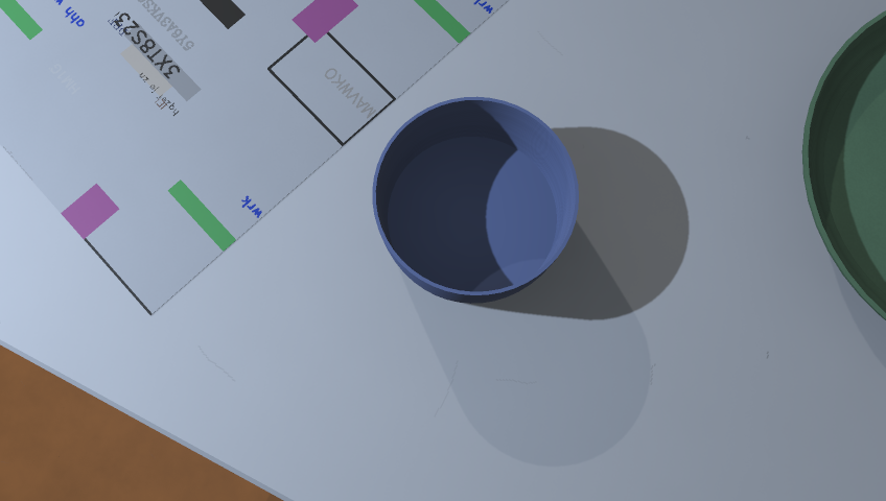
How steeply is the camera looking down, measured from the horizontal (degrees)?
78

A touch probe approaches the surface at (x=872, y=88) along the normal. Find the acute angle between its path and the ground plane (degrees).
90

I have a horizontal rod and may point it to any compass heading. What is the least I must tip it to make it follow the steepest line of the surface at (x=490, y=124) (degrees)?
86

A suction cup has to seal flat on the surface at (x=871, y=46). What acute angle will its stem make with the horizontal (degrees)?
51

